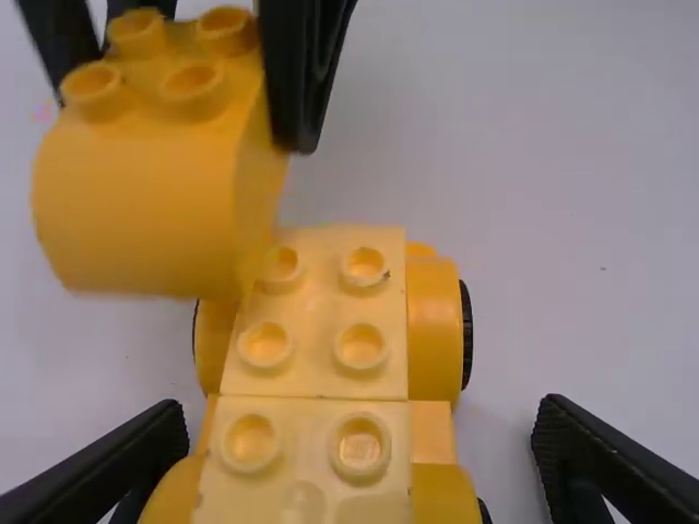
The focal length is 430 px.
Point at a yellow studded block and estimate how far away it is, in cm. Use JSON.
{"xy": [319, 333], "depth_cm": 7.5}
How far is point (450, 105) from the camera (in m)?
0.175
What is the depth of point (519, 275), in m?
0.126
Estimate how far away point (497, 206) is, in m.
0.142
